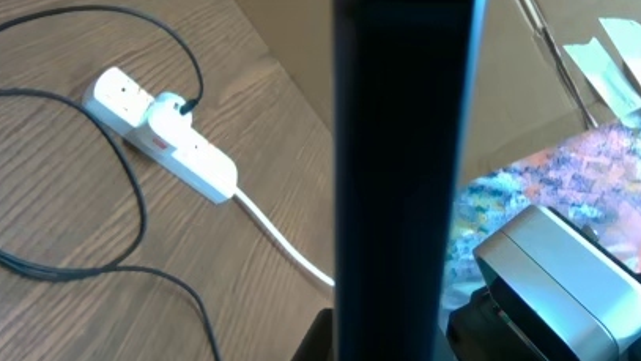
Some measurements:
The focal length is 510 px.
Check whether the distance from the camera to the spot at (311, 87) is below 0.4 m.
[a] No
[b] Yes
a
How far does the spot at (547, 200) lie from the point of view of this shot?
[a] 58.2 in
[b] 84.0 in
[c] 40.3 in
c
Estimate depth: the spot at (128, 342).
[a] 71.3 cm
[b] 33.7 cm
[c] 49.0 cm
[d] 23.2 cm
c
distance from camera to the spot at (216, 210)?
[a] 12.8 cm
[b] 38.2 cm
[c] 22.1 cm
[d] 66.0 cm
d
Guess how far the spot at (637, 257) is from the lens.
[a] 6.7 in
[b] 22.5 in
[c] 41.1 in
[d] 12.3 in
c
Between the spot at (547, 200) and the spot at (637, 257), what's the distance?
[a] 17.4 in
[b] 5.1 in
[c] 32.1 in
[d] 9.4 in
d
